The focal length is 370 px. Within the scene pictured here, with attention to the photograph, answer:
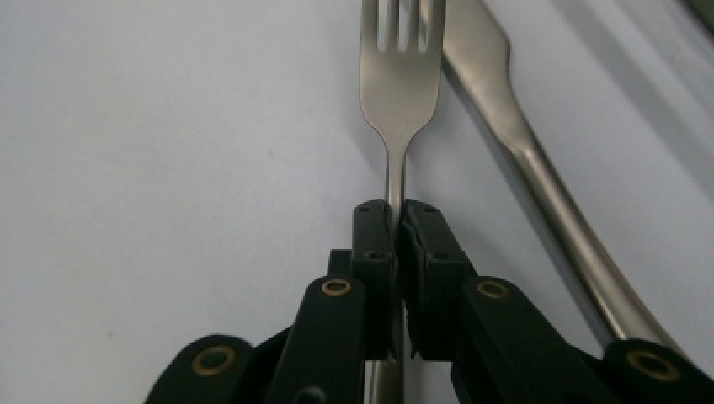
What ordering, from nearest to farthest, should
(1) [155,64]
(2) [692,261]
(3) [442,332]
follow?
(3) [442,332] < (2) [692,261] < (1) [155,64]

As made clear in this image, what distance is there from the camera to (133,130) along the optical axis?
126mm

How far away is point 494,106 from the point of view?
114 mm

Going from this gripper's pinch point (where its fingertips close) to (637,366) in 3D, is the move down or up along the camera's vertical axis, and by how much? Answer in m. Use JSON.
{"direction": "down", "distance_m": 0.017}

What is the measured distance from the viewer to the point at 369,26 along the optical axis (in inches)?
3.78

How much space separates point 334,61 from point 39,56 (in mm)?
107

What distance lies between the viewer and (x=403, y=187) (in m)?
0.107

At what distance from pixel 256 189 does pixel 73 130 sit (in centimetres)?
7.1

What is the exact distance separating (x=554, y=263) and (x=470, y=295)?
0.185 feet

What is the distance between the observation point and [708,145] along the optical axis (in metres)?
0.108

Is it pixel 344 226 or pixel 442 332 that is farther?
pixel 344 226

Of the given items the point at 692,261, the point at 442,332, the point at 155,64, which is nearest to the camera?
the point at 442,332

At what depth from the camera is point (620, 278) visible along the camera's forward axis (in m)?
0.107

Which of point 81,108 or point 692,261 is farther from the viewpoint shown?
point 81,108

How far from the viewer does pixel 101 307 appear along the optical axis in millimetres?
123

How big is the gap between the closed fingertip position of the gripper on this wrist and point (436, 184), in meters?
0.022

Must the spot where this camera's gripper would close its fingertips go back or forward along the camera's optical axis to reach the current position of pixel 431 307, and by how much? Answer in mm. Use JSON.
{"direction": "back", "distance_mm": 37}

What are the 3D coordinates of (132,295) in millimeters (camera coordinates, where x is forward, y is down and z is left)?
(122, 31, 75)

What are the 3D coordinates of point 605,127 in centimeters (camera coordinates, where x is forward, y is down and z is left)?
(11.1, -2.3, -7.7)

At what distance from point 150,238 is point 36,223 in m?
0.043

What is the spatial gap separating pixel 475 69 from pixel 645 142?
0.182ft

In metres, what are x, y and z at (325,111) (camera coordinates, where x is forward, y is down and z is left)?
(0.120, -0.030, 0.010)

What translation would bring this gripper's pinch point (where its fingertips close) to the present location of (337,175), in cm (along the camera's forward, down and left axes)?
(0.6, -1.7, 1.5)

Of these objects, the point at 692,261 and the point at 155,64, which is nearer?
the point at 692,261

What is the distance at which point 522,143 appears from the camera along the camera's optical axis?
4.41 inches

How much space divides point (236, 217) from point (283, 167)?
23mm

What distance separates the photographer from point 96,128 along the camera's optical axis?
127 mm
